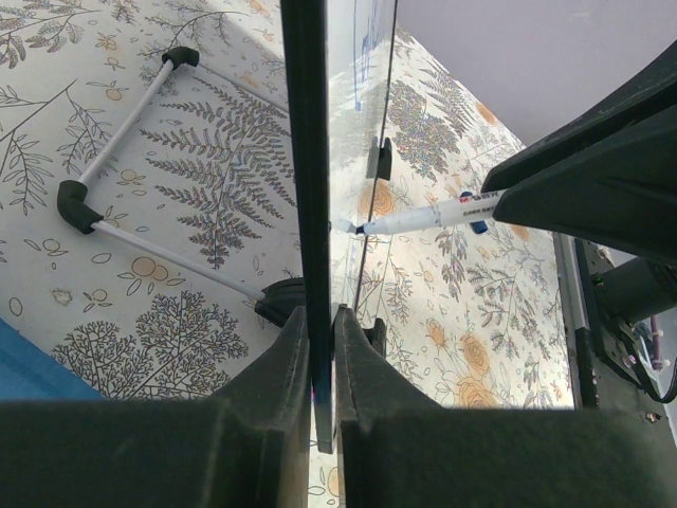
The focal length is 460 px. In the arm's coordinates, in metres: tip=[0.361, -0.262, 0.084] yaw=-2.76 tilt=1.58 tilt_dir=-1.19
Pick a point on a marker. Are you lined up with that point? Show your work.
Marker: pixel (470, 209)
Where the gripper would land if lowered straight down: (228, 397)
Error right in the picture ≈ 0.041 m
Error up in the picture ≈ 0.043 m
Picture right, in the arm's axes = (cos(yaw), sin(yaw)) = (cos(-2.76), sin(-2.76)) = (-0.928, -0.372)
Picture up, in the arm's axes = (-sin(yaw), cos(yaw)) = (0.372, -0.928)
Move = error right · picture right + error up · picture up = 0.041 · (-0.928, -0.372) + 0.043 · (0.372, -0.928) = (-0.022, -0.055) m
New position = tip + move = (0.361, -0.262) + (-0.022, -0.055) = (0.339, -0.317) m
Length of the move = √((-0.022)² + (-0.055)²) = 0.059 m
Lined up (within 0.02 m)? 0.059 ≥ 0.02, so no
